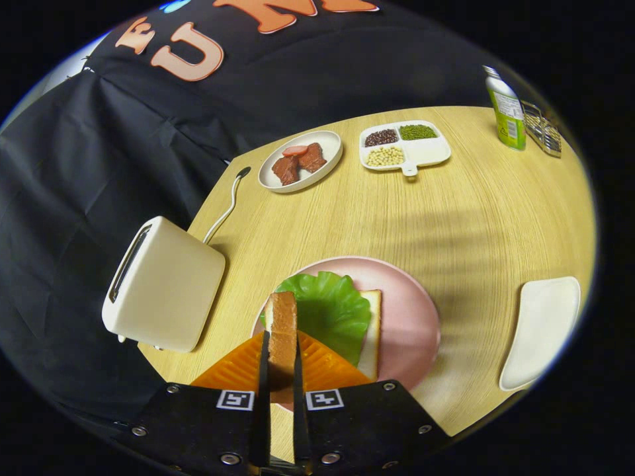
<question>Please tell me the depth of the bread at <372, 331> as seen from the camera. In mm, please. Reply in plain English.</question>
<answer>The depth is 191 mm.</answer>
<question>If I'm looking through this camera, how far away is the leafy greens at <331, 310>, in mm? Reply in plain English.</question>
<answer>That's 209 mm.</answer>
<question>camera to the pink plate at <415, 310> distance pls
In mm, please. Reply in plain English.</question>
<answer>Depth: 187 mm.</answer>
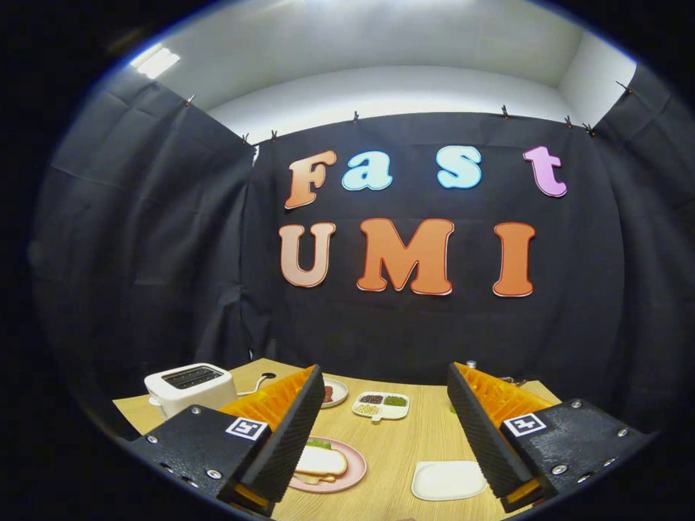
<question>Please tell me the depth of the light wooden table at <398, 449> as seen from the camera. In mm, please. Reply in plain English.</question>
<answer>The depth is 385 mm.</answer>
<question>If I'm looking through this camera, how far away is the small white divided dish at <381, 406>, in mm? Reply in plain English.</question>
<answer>That's 589 mm.</answer>
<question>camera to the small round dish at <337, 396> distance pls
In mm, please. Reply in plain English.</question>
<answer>Depth: 668 mm.</answer>
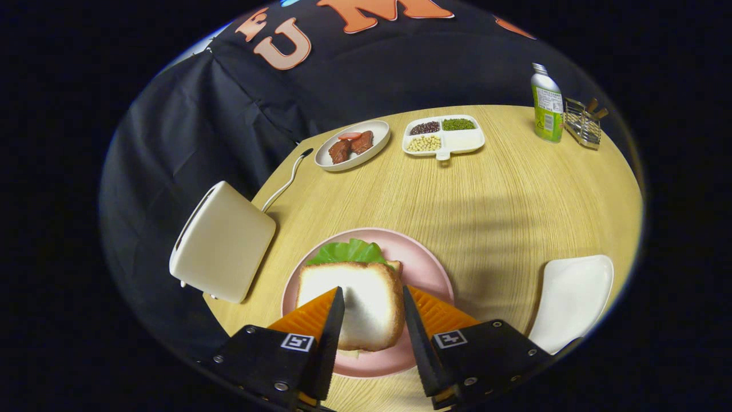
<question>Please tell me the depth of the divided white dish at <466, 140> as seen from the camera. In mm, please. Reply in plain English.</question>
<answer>The depth is 290 mm.</answer>
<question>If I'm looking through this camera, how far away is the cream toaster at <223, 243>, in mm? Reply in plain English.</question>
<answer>That's 244 mm.</answer>
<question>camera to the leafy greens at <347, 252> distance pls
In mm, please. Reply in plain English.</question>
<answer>Depth: 234 mm.</answer>
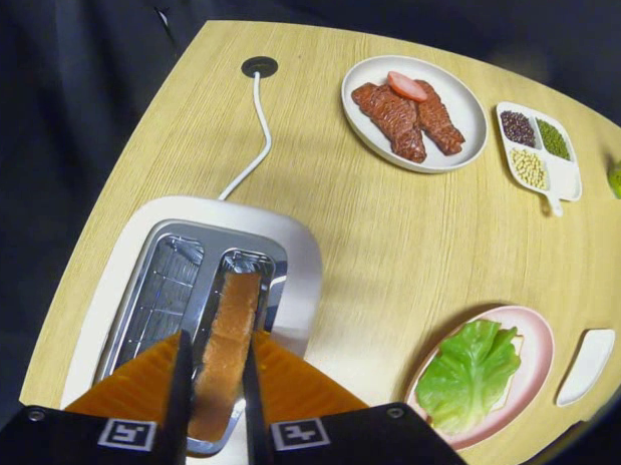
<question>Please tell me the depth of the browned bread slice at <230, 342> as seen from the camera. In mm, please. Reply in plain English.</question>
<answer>The depth is 128 mm.</answer>
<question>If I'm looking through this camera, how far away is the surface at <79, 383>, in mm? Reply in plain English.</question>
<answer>That's 134 mm.</answer>
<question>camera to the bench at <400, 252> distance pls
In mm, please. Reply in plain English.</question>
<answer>Depth: 359 mm.</answer>
